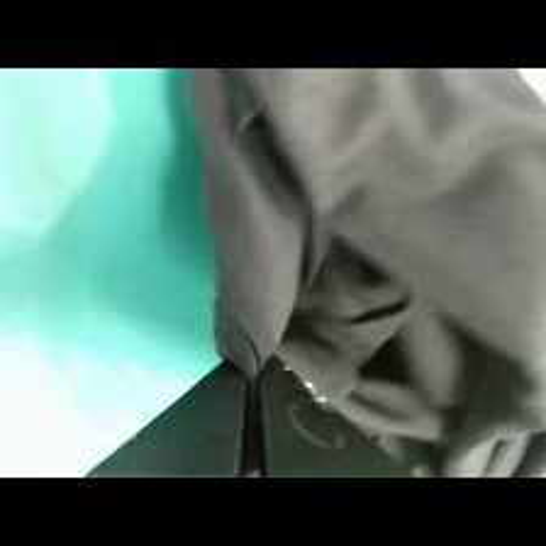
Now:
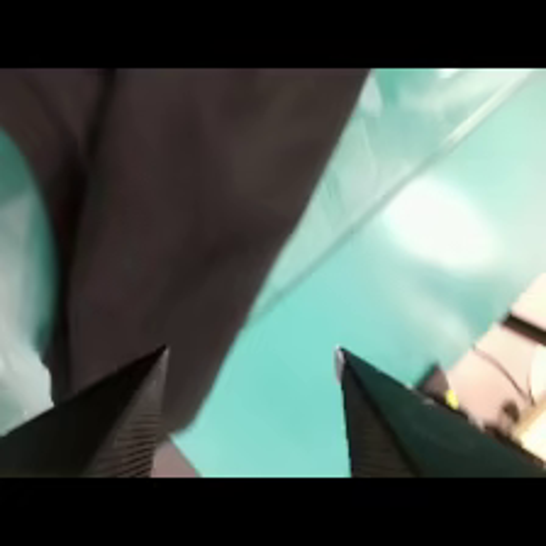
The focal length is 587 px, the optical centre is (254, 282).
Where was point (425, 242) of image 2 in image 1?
out of view
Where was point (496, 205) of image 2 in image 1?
out of view
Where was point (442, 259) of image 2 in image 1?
out of view
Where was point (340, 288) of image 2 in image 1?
out of view
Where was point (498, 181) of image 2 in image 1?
out of view
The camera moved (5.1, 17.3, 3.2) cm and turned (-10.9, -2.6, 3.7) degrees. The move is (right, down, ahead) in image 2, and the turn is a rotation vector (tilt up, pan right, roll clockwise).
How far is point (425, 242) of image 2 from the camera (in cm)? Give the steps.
Same point in image 1: out of view, so can't triangulate
Depth by eye ≈ 42.2 cm
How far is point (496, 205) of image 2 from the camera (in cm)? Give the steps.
Same point in image 1: out of view, so can't triangulate
Depth by eye ≈ 45.4 cm
